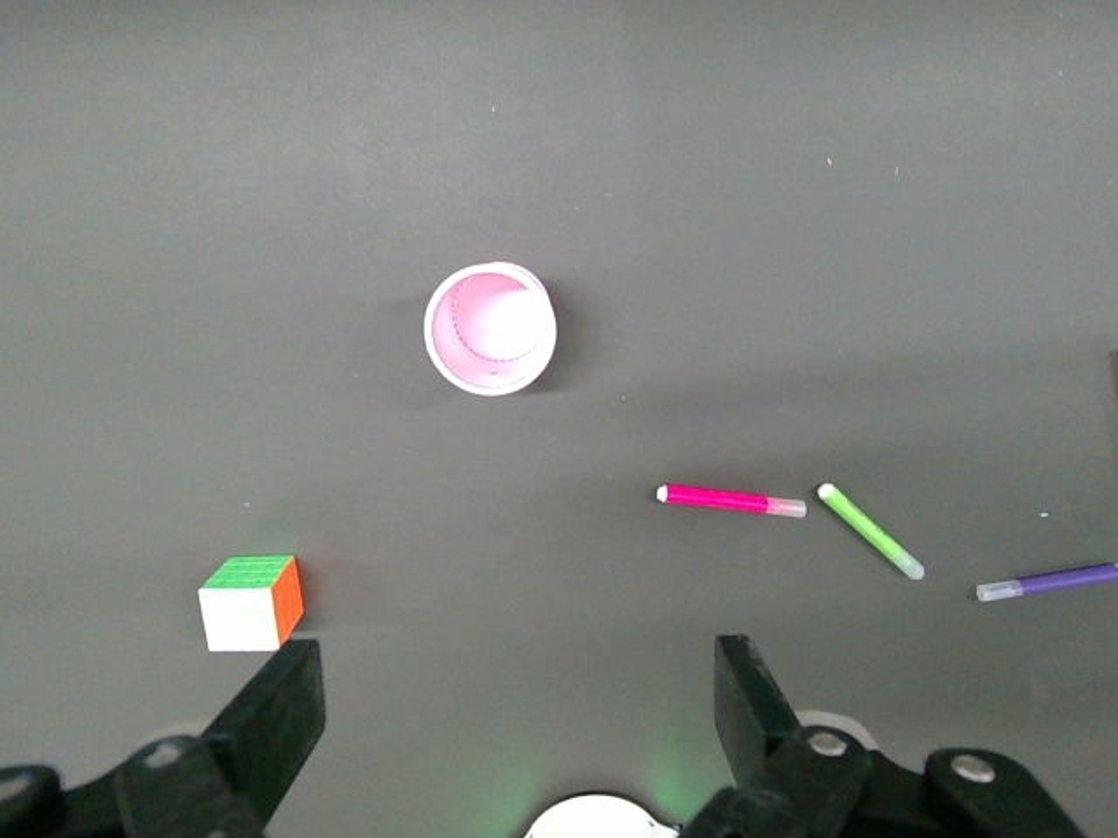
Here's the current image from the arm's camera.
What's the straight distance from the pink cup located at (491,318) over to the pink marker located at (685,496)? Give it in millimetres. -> Around 227 mm
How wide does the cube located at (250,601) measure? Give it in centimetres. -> Around 8.6 cm
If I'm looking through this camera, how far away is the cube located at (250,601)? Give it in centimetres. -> Around 56.5 cm
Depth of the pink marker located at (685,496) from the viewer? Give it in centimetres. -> Around 59.4 cm
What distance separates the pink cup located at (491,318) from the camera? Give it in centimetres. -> Around 55.5 cm
